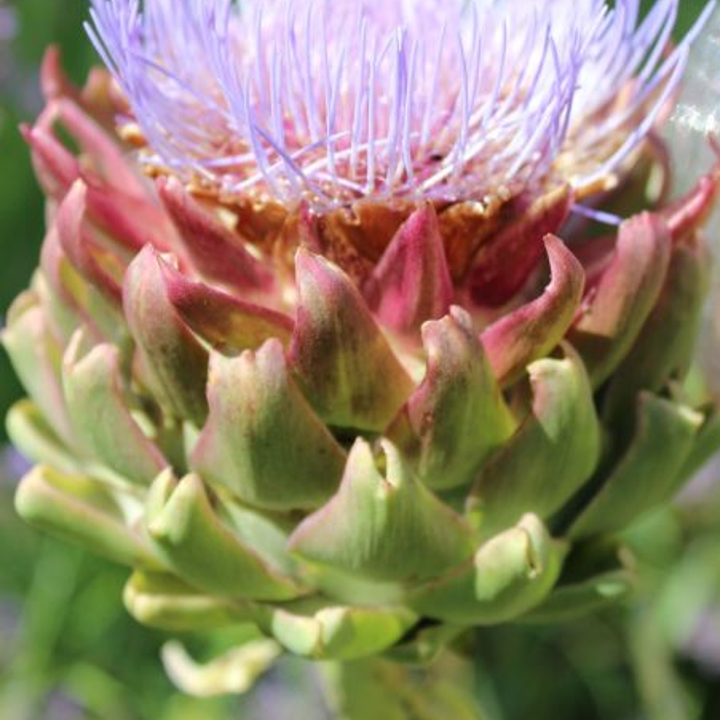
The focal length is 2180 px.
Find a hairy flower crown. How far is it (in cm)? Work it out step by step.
Location: (379, 39)
Edge pixels: (91, 19), (685, 58)
Size in pixels = sqrt((685 - 91)**2 + (58 - 19)**2) = 595 px
Real size ~ 9.2 cm
Distance = focal length * real size / size in pixels = 2180 * 9.2 / 595 = 33.7 cm
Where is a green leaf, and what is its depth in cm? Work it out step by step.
Location: (452, 406)
Edge pixels: (446, 489), (460, 308)
Size in pixels = sqrt((460 - 446)**2 + (489 - 308)**2) = 182 px
Real size ~ 2.5 cm
Distance = focal length * real size / size in pixels = 2180 * 2.5 / 182 = 29.9 cm
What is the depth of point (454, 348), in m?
0.294
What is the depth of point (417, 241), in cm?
30.2
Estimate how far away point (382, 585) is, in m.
0.305
